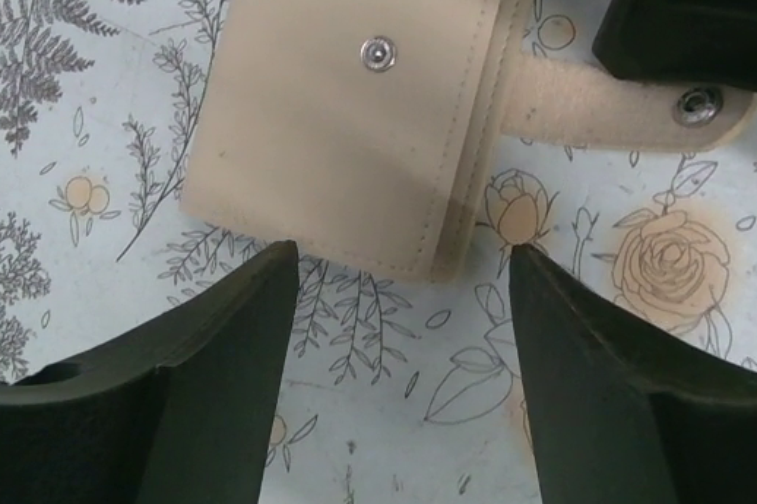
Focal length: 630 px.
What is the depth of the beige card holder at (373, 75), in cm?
15.9
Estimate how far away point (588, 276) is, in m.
0.16
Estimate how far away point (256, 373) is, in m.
0.11
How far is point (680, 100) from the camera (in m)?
0.15
